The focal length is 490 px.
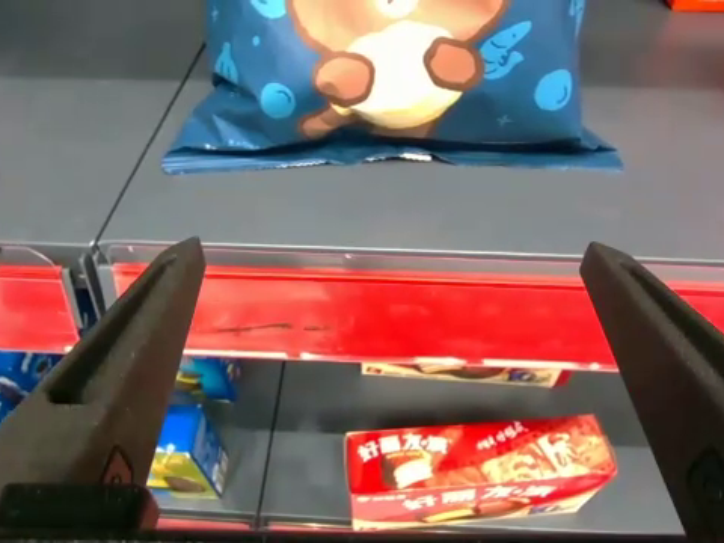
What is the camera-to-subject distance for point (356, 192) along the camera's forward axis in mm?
224

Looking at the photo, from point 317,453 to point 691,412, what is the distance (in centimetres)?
48.0

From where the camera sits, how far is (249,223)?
0.209 meters

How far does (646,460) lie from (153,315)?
572 millimetres

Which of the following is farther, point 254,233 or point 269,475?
point 269,475

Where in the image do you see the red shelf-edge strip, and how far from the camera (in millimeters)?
(364, 308), 202 millimeters

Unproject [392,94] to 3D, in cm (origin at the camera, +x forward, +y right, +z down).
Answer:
(20.5, 1.3, -7.4)

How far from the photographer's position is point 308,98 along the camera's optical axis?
0.206m

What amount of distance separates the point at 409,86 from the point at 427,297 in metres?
0.088

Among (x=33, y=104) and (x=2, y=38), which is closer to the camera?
(x=33, y=104)

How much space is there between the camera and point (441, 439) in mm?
462

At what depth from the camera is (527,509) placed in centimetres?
47.8

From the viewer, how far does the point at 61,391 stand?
0.077 meters

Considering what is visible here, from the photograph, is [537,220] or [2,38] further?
[2,38]

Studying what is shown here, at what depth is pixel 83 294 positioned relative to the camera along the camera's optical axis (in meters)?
0.211

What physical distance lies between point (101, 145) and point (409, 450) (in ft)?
1.164

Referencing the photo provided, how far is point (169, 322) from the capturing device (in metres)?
0.099

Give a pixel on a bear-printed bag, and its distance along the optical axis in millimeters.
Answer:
(379,61), 196 millimeters

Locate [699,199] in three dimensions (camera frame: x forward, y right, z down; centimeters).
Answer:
(21.7, 15.0, -3.2)
